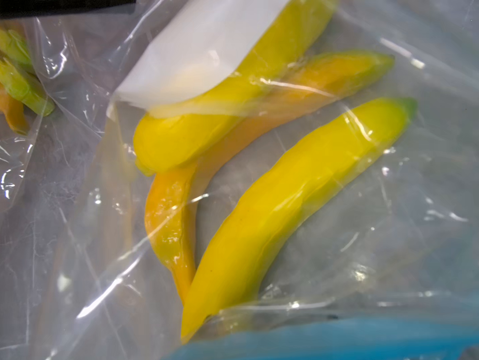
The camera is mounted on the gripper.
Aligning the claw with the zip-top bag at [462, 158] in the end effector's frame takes eleven centimetres right and five centimetres up.
